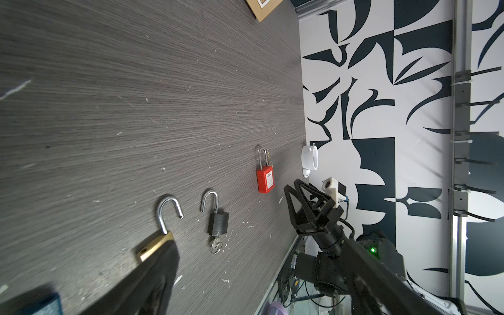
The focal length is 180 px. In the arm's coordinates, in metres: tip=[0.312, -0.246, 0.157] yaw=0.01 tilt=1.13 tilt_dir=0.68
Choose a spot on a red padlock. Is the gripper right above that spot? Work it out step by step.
Red padlock: pixel (264, 173)
Where the gripper would land: (127, 220)
Gap right in the image ≈ 0.235 m
Gap up in the image ≈ 0.044 m
Image right, in the arm's axes = (cos(yaw), sin(yaw)) = (cos(0.01), sin(0.01)) = (1.000, 0.010)
Image up, in the arm's axes = (-sin(yaw), cos(yaw)) = (-0.010, 1.000)
Move = gap right · image right + gap up · image up = 0.235 · (1.000, 0.010) + 0.044 · (-0.010, 1.000) = (0.235, 0.046) m
Target = tip + move = (0.312, -0.246) + (0.235, 0.046) = (0.547, -0.200) m
Length of the move = √(0.235² + 0.046²) = 0.239 m
Lined up (within 0.02 m)? 0.239 ≥ 0.02, so no
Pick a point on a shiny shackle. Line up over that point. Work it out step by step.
Shiny shackle: pixel (170, 198)
Where the gripper would land: (127, 220)
Gap right in the image ≈ 0.040 m
Gap up in the image ≈ 0.016 m
Image right, in the arm's axes = (cos(yaw), sin(yaw)) = (cos(0.01), sin(0.01)) = (1.000, 0.010)
Image up, in the arm's axes = (-sin(yaw), cos(yaw)) = (-0.010, 1.000)
Move = gap right · image right + gap up · image up = 0.040 · (1.000, 0.010) + 0.016 · (-0.010, 1.000) = (0.040, 0.016) m
Target = tip + move = (0.312, -0.246) + (0.040, 0.016) = (0.352, -0.230) m
Length of the move = √(0.040² + 0.016²) = 0.043 m
Lined up before moving (within 0.02 m)? 0.043 ≥ 0.02, so no
